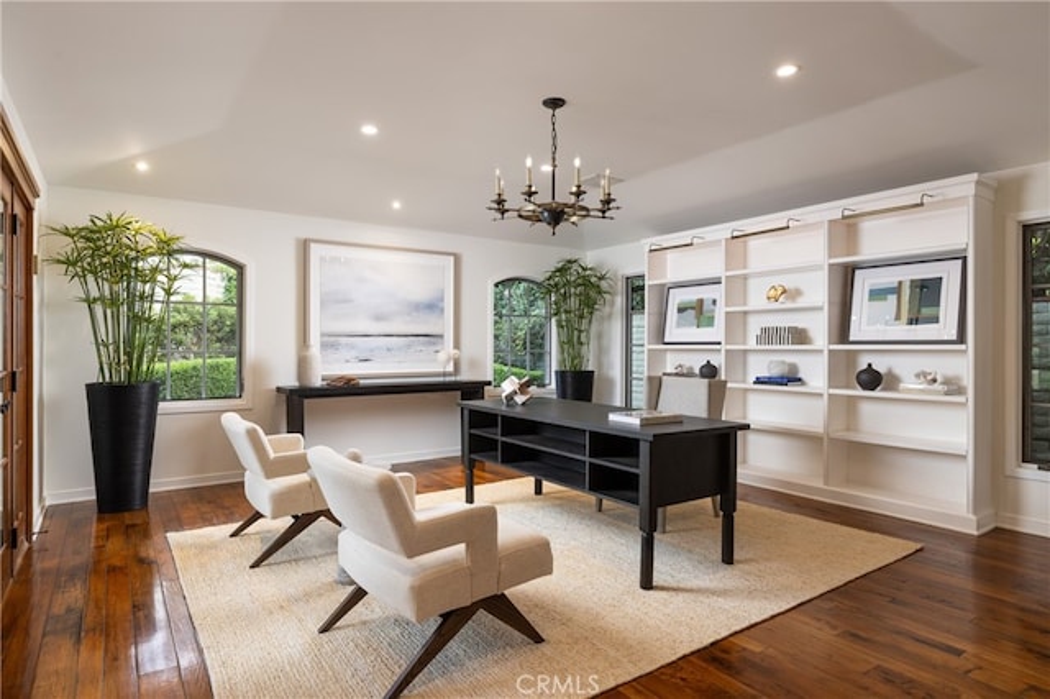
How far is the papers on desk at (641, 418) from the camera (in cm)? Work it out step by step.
Edge pixels: (608, 418), (683, 418)
True size ≈ 40.7 cm
Size in the image = 683 - 608 = 75 px
Focal length ≈ 620 px
Distance from the camera = focal length · true size / size in the image = 620 · 40.7 / 75 = 336.5 cm
